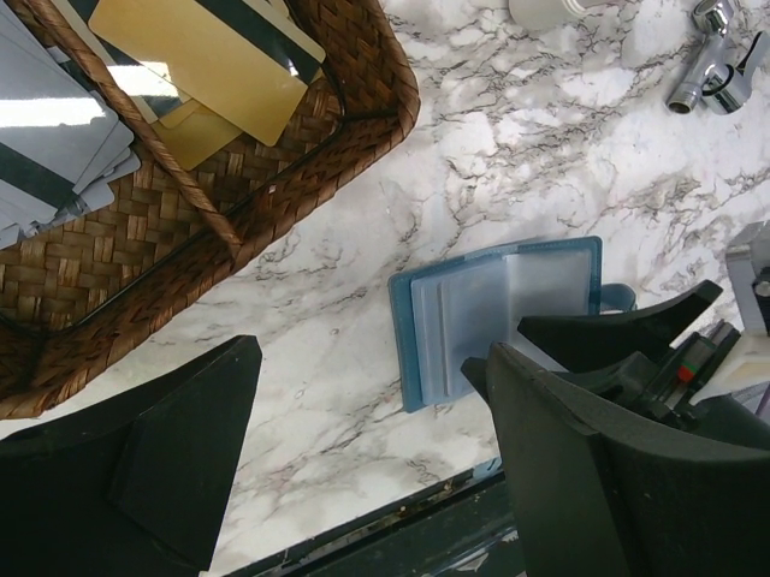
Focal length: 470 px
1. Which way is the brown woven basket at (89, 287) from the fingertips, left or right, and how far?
left by 13.2 centimetres
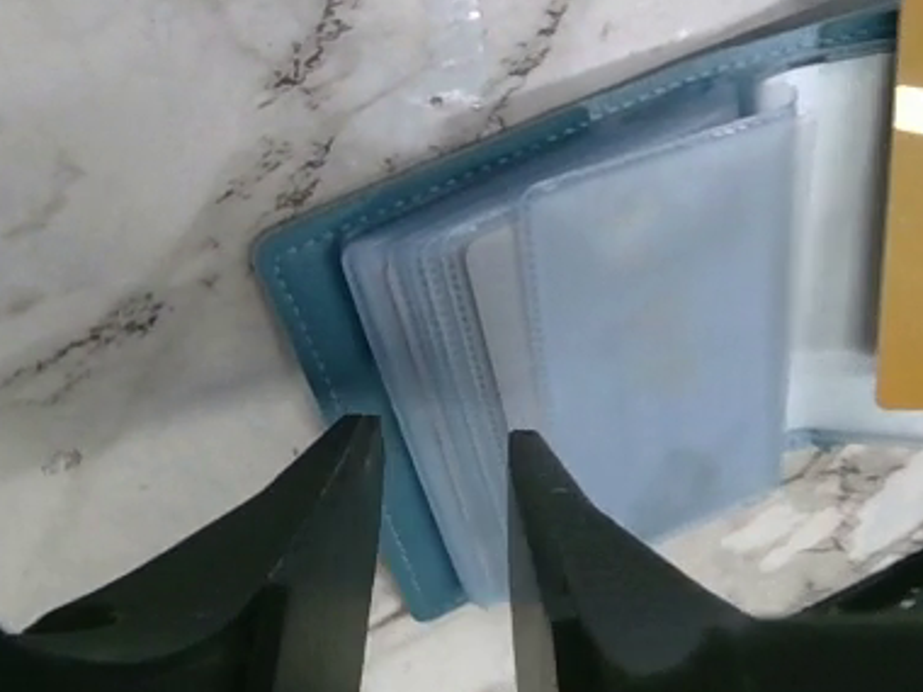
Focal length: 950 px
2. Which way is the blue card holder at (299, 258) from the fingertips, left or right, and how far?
left by 2.1 centimetres
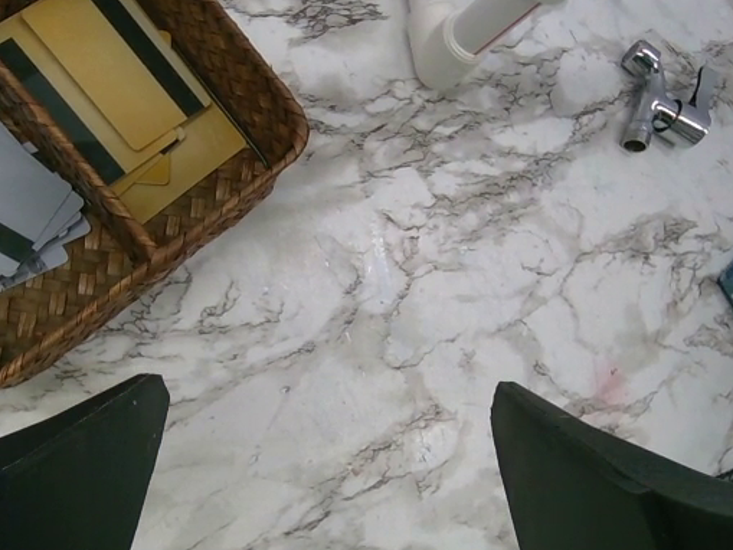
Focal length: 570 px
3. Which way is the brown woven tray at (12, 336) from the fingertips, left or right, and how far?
left by 16.1 centimetres
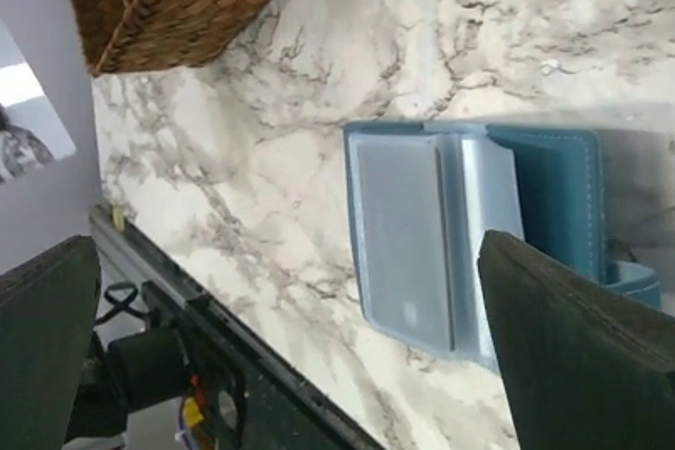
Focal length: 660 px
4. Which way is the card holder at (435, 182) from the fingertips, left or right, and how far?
right by 5.5 centimetres
